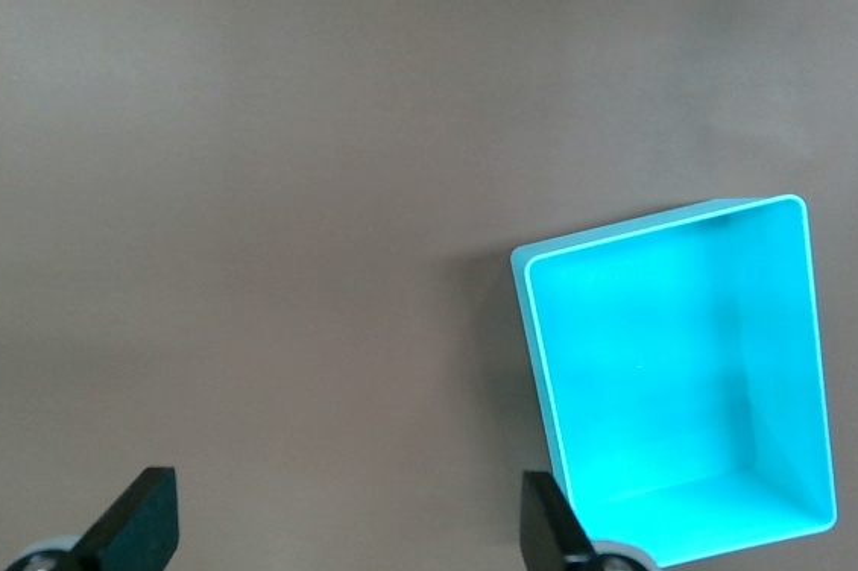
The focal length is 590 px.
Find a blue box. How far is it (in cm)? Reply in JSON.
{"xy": [671, 321], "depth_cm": 60.2}
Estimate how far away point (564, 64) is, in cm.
55.1
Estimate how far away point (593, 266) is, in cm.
58.9
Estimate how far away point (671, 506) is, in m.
0.615
